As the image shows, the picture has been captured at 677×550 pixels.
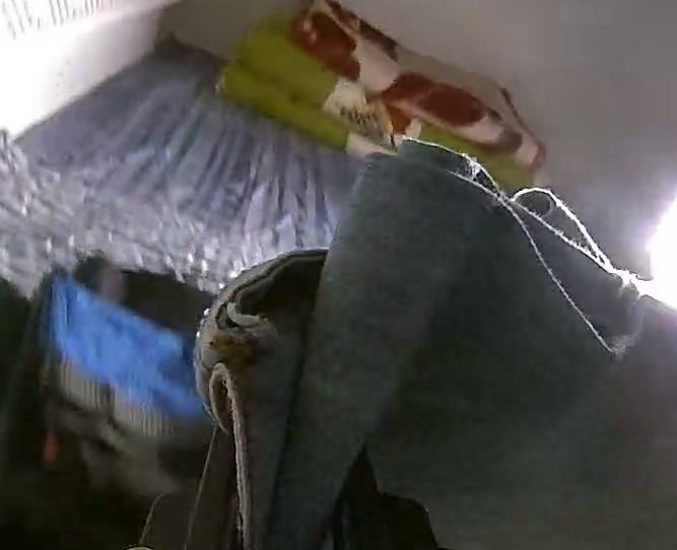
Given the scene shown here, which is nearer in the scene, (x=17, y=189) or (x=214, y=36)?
(x=17, y=189)

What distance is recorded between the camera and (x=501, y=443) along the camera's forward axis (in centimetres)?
13.5

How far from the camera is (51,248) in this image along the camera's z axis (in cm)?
71.3

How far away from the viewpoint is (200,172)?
1096 mm

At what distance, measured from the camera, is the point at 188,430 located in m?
0.42

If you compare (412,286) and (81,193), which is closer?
(412,286)

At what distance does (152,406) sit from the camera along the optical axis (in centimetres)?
41.4

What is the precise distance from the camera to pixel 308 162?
4.537 feet

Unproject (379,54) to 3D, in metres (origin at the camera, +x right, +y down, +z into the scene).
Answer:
(0.113, -0.580, 1.571)

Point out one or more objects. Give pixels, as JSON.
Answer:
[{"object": "blue-grey pants", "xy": [446, 376]}]

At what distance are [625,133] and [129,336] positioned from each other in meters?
1.71

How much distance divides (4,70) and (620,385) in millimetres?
856

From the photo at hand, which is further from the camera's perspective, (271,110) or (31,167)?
(271,110)

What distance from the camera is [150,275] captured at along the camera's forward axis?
1.830ft

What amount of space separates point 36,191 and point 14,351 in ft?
1.58

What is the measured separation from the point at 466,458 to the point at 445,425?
0.01m

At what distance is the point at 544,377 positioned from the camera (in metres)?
0.14

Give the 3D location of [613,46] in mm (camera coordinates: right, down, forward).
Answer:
(818, -661, 1615)
